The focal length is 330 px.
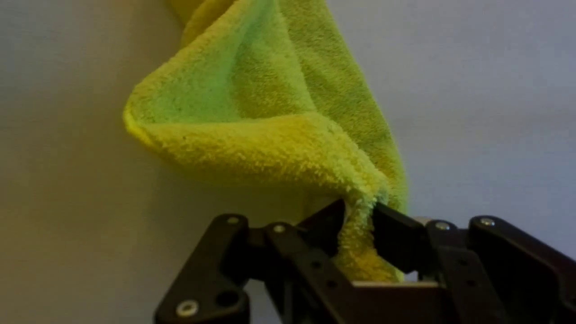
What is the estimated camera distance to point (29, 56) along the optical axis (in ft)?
0.77

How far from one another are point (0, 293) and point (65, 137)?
0.12m

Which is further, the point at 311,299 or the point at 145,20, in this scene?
the point at 145,20

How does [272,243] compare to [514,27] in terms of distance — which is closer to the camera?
[272,243]

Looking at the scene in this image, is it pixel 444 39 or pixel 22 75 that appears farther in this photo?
pixel 444 39

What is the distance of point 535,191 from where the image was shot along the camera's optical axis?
0.33 metres

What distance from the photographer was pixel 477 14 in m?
0.31

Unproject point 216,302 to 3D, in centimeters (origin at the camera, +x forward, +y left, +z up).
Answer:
(8.7, 1.9, -3.6)

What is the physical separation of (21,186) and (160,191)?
0.300ft

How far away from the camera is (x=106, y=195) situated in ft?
0.80

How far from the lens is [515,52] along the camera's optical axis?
32.0 centimetres

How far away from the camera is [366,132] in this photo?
252 millimetres

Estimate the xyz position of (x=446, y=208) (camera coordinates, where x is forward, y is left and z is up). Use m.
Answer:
(0.306, -0.145, -0.041)

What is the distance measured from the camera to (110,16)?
0.25m

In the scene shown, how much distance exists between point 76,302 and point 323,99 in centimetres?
23.1

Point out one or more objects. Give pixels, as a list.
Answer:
- towel (270, 144)

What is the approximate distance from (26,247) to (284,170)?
8.07 inches

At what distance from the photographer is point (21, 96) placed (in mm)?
232
